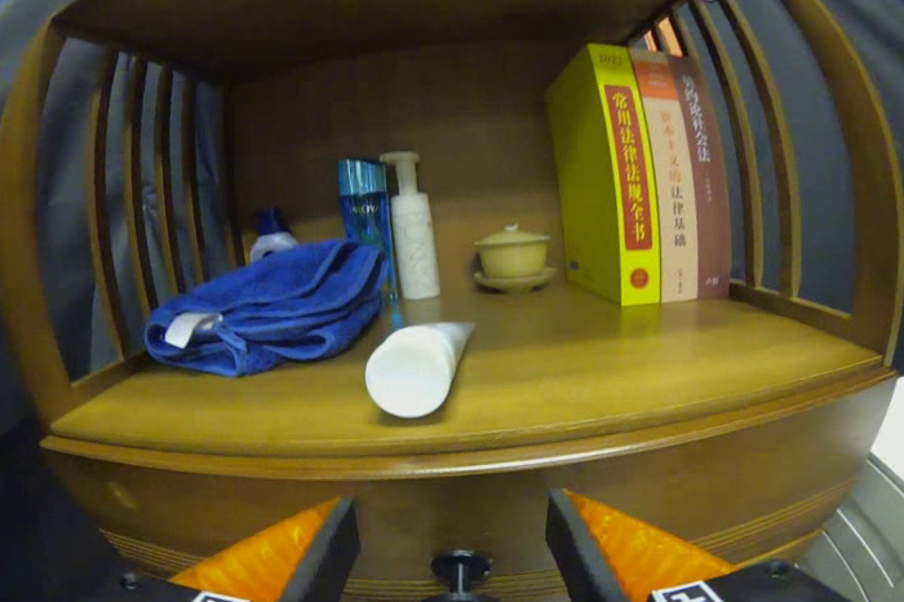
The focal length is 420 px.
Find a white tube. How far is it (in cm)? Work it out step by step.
Location: (415, 359)
Edge pixels: (378, 347), (453, 377)
Size in pixels = √((453 − 378)² + (377 − 347)²) = 81 px
Actual size ≈ 3.4 cm
Distance = focal length × actual size ÷ size in pixels = 420 × 3.4 ÷ 81 = 17.6 cm
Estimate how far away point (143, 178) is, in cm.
29.3
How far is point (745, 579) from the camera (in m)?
0.061
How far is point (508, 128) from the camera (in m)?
0.446
